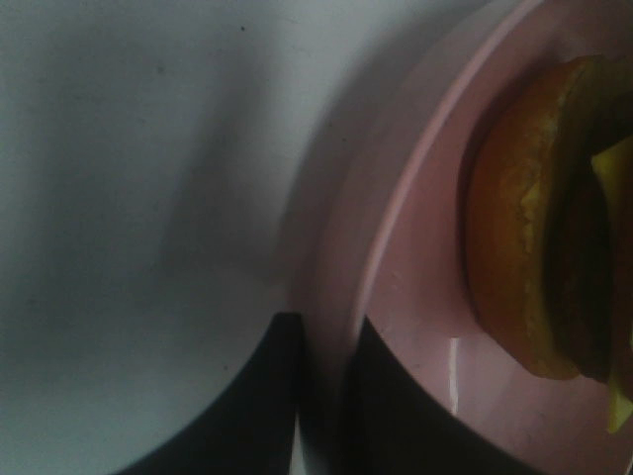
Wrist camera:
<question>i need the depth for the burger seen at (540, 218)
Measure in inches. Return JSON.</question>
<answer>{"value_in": 5.1}</answer>
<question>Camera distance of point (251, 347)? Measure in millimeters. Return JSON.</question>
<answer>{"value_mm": 145}</answer>
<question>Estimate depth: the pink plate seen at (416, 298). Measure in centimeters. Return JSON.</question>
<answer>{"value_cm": 14.2}</answer>
